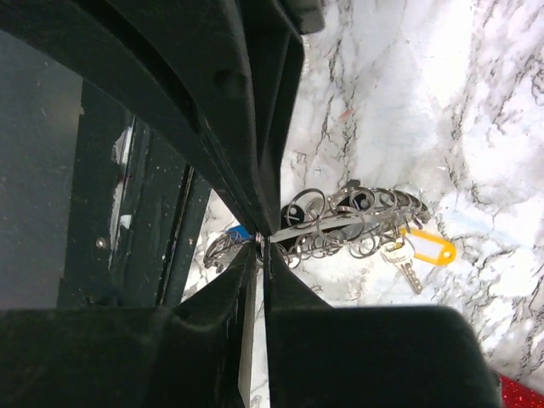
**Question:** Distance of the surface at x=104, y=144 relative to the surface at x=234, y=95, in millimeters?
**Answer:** Close to 292 millimeters.

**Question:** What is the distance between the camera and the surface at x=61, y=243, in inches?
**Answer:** 15 inches, roughly.

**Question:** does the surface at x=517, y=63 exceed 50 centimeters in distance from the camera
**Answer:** No

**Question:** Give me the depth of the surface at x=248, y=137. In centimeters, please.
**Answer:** About 10 centimeters.

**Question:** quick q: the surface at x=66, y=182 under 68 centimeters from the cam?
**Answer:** Yes

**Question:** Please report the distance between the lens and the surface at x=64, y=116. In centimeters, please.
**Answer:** The camera is 33 centimeters from the surface at x=64, y=116.

